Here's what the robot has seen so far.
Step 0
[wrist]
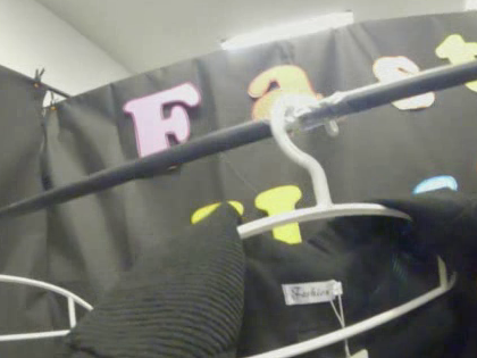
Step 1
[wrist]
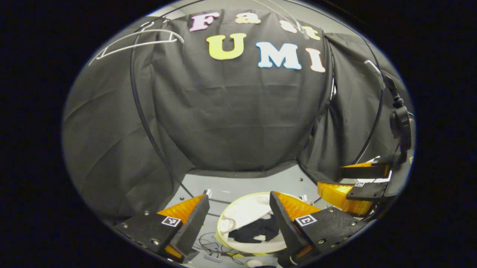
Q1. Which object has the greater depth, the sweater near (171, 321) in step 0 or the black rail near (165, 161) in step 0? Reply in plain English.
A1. The black rail is the more distant one.

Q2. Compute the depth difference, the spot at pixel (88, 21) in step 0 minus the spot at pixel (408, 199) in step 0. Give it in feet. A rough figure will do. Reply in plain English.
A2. The spot at pixel (88, 21) in step 0 sits 7 ft further back.

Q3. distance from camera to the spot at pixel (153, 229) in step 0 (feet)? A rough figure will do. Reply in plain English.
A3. The camera is 4 ft from the spot at pixel (153, 229) in step 0.

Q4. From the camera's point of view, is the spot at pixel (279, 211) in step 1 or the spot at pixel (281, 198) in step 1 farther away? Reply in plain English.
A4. My answer is the spot at pixel (281, 198) in step 1.

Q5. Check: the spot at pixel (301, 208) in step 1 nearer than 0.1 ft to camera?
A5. No.

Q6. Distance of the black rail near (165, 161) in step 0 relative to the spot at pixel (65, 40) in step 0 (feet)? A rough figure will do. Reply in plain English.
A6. It's about 8 ft.

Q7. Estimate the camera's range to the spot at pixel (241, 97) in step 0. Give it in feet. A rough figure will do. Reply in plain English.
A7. It's roughly 4 ft from the lens.

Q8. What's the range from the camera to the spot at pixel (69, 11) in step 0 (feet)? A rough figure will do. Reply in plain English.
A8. 8 ft, roughly.

